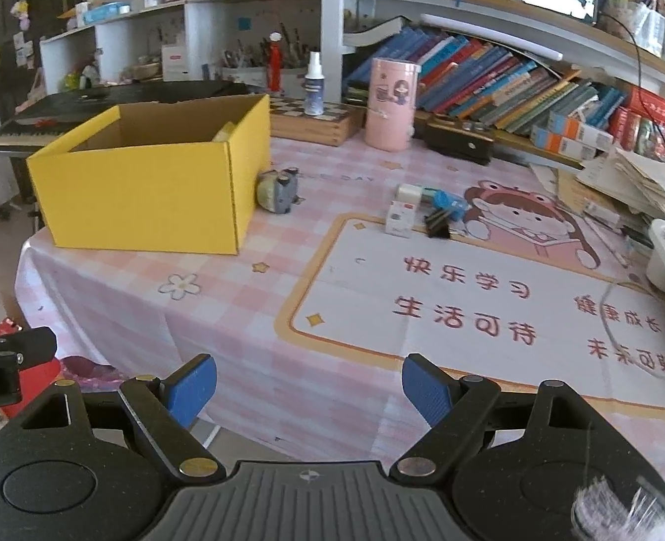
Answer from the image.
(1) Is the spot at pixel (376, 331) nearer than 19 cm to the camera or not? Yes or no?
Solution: no
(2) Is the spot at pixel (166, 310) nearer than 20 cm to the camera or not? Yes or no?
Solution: no
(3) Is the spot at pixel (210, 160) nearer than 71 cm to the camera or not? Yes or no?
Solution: yes
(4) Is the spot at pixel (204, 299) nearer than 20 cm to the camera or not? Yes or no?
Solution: no
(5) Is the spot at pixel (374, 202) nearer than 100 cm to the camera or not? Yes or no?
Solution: yes
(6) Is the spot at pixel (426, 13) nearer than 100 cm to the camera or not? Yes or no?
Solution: yes
